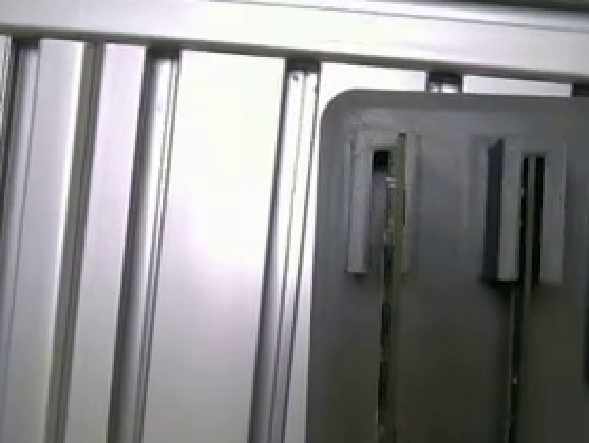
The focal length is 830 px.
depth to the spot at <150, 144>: 23.5 cm.
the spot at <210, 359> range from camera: 22.8 cm.
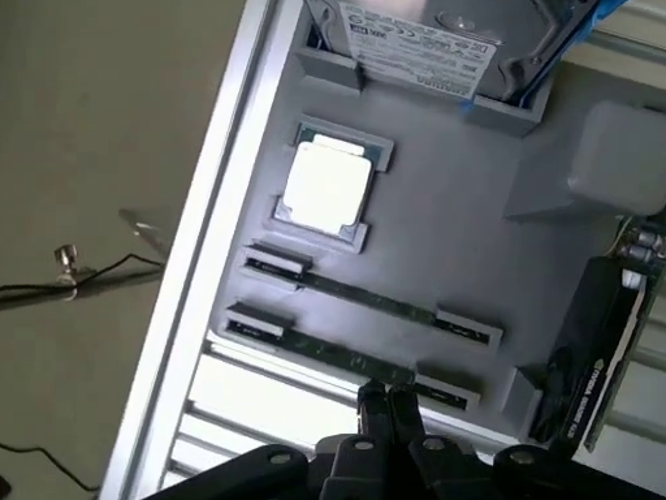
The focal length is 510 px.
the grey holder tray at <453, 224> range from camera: 28.4 cm.
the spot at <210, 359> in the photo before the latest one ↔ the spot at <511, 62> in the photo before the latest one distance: 11.6 cm.
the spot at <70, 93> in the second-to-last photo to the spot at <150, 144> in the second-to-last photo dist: 2.6 cm.
